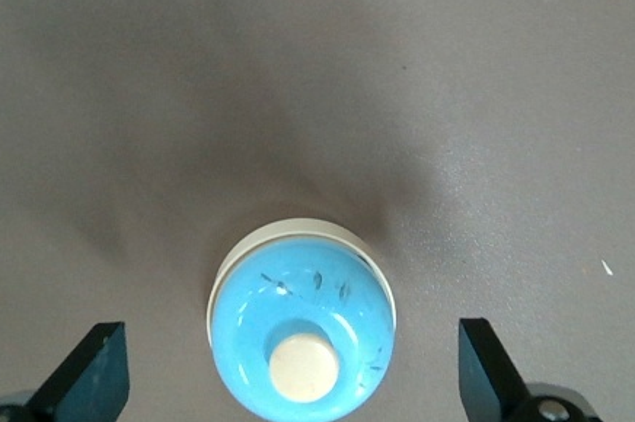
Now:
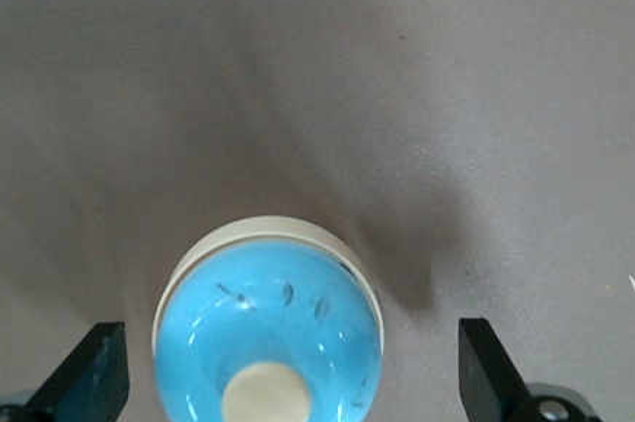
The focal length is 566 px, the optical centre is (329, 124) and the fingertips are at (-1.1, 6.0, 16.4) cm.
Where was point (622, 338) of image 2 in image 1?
[598, 313]
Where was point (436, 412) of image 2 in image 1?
[441, 379]
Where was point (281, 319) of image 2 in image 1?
[313, 300]
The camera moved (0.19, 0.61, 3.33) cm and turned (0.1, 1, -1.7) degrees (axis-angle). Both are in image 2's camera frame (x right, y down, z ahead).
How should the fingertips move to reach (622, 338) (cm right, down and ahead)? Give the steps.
Match in image 1: (598, 313)
Lens distortion: small
With the camera's turn undone = (598, 313) rotated by (-0.1, -1, 1.7) degrees = (580, 320)
Shift in x = 580 - 622 = -42 px
Pixels from centre = 580 - 329 = 251 px
Depth = (focal length * move right - pixels from centre * move ahead) / shift = (566 * 0.19 - 251 * 3.33) / (-42) = (107.54 - 835.83) / (-42) = -728.29 / (-42) = 17.3 cm
Right of the camera: about 9.1 cm
Down from the camera: about 6.6 cm
Offset = (right, down, depth) - fingertips = (9.1, 6.6, 17.3) - (-1.1, 6.0, 16.4) = (10.2, 0.6, 0.9) cm
Between the fingers? no
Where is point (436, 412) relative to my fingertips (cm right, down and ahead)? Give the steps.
Match in image 1: (441, 379)
Lens distortion: small
With the camera's turn undone = (441, 379) rotated by (-0.1, -1, 1.7) degrees = (423, 382)
Shift in y = 382 - 412 = -30 px
Pixels from centre = 382 - 124 = 258 px
Depth = (focal length * move down - pixels from centre * move ahead) / shift = (566 * 0.61 - 258 * 3.33) / (-30) = (345.26 - 859.14) / (-30) = -513.88 / (-30) = 17.1 cm
Right of the camera = (x - centre x) * depth / focal length = (436 - 329) * 17.1 / 566 = 3.2 cm
Down from the camera = (y - centre y) * depth / focal length = (412 - 124) * 17.1 / 566 = 8.7 cm
Offset = (right, down, depth) - fingertips = (3.2, 8.7, 17.1) - (-1.1, 6.0, 16.4) = (4.3, 2.7, 0.7) cm
Between the fingers? no
